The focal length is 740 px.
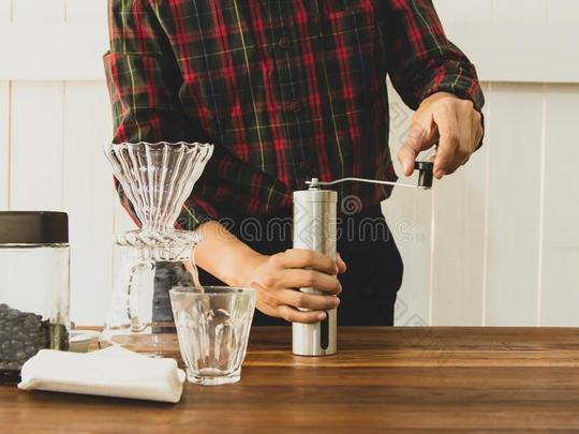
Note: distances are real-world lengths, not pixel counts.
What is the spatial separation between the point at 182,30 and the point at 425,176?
0.58m

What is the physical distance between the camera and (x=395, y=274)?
1373 millimetres

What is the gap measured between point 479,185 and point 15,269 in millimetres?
1200

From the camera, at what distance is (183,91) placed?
122 cm

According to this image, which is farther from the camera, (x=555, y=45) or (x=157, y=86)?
(x=555, y=45)

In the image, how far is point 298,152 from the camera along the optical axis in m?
1.24

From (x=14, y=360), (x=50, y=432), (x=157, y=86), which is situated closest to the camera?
(x=50, y=432)

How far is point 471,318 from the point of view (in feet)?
5.43

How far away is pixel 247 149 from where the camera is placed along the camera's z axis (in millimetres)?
1238

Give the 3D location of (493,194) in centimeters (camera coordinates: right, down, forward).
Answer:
(46, -5, 164)

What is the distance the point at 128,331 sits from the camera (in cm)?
75

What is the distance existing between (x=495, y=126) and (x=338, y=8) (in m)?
0.58

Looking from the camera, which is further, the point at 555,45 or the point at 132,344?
the point at 555,45

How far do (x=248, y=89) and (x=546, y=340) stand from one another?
629 mm

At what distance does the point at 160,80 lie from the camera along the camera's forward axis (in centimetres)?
121

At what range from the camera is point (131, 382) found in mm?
553

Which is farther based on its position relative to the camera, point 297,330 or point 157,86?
point 157,86

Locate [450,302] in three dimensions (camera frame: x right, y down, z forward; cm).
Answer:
(36, 19, 166)

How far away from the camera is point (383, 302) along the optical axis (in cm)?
135

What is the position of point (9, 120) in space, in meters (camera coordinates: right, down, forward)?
(-0.63, -0.22, 1.68)

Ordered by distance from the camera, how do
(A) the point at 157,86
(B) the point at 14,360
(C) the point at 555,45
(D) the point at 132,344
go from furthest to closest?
(C) the point at 555,45 → (A) the point at 157,86 → (D) the point at 132,344 → (B) the point at 14,360

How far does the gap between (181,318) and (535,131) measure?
1.21m

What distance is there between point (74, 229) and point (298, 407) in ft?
4.07
